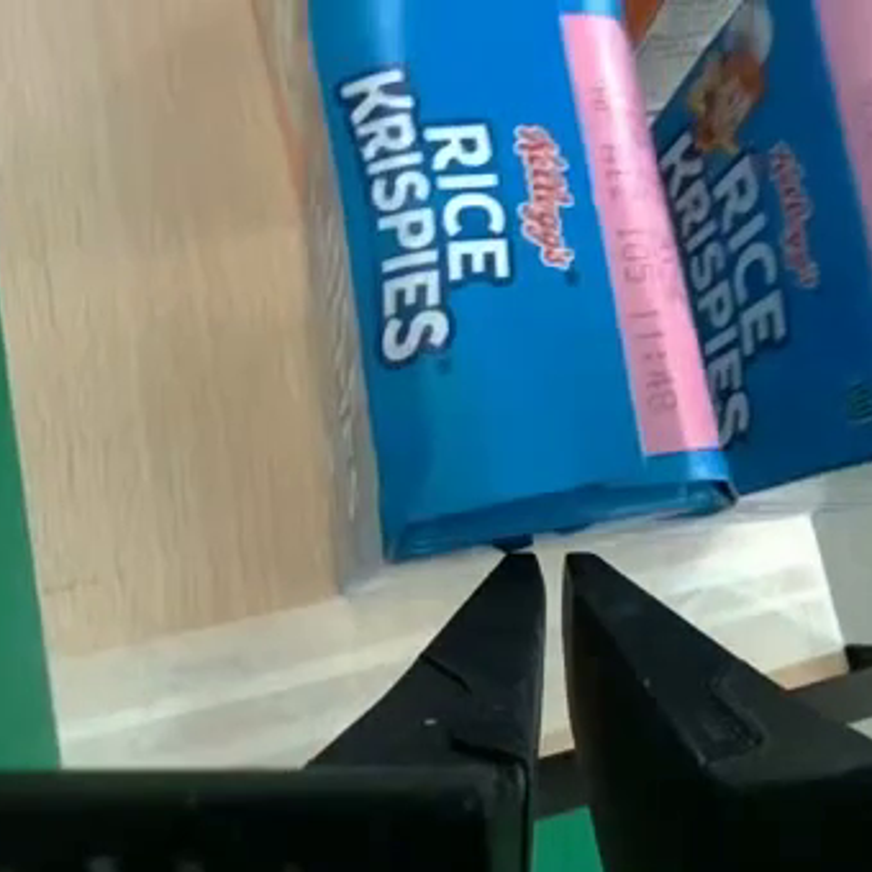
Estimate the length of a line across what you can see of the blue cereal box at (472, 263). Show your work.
Physical span ≈ 3.7 cm
Opposite edges: (353, 280), (670, 236)
Span in the image = √((670 − 353)² + (280 − 236)²) = 320 px
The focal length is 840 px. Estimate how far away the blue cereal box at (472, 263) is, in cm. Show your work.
Depth = focal length × physical span / span in the image = 840 × 3.7 / 320 = 9.7 cm
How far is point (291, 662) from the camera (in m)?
0.197
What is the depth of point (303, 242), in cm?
21.7
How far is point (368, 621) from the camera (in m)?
0.202
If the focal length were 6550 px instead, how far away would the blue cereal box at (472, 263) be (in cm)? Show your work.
Depth = focal length × physical span / span in the image = 6550 × 3.7 / 320 = 75.7 cm
